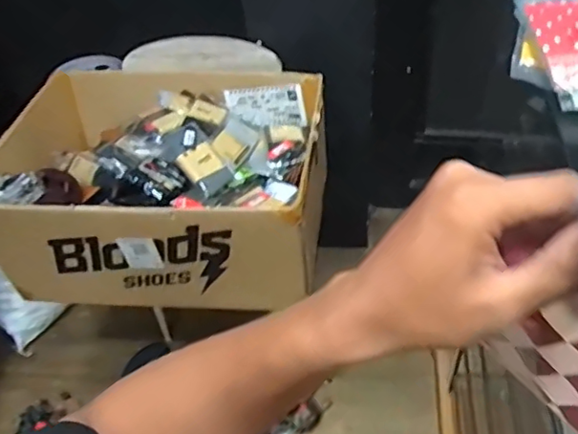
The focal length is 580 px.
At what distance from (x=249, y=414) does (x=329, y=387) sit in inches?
52.95

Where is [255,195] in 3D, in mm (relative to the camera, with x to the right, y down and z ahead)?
(-76, -51, 1392)

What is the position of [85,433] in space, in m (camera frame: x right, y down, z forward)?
(-0.131, 0.141, 0.402)

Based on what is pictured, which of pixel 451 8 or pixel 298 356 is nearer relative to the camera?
pixel 298 356

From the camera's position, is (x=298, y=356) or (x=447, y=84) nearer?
(x=298, y=356)

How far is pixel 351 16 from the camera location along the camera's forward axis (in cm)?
144.4

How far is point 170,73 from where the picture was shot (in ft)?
5.116

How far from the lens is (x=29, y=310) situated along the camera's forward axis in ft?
6.274

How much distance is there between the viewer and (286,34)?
1.485 meters

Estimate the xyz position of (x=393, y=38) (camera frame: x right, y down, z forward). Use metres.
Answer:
(0.286, -0.489, 1.573)

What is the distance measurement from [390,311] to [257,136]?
132.2cm

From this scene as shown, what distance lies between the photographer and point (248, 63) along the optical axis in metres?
1.560

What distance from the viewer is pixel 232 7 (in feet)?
4.584

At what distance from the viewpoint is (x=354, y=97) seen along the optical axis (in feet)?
5.293

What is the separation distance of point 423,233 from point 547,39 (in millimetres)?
569

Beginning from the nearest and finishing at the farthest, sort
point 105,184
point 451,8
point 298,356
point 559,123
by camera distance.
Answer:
1. point 298,356
2. point 559,123
3. point 105,184
4. point 451,8

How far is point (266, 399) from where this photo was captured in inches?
13.66

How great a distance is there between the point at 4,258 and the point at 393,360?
995 mm

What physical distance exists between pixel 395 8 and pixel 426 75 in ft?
0.745

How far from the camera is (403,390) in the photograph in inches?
62.60

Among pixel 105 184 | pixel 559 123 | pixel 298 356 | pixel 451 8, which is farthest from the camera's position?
pixel 451 8

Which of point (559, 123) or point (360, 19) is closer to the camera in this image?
point (559, 123)

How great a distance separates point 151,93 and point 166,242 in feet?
1.707
